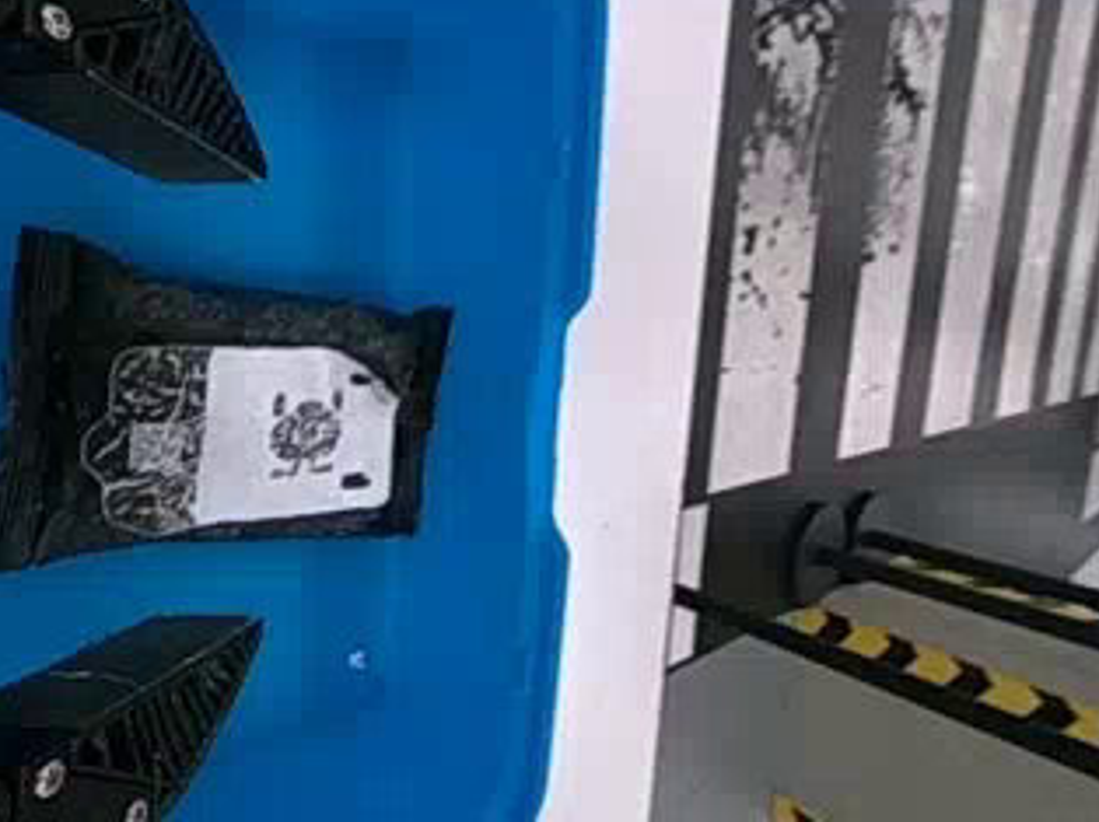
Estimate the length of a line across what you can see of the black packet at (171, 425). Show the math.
Real size ≈ 13.1 cm
Edge pixels: (8, 399), (423, 467)
Size in pixels = √((423 - 8)² + (467 - 399)²) = 421 px
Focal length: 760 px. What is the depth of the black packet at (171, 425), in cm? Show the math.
Distance from the camera = focal length · real size / size in pixels = 760 · 13.1 / 421 = 23.6 cm
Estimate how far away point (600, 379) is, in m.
0.386
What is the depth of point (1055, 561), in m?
4.981
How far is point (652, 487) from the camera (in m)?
0.431
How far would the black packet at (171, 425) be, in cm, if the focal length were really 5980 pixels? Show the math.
Distance from the camera = focal length · real size / size in pixels = 5980 · 13.1 / 421 = 186.1 cm
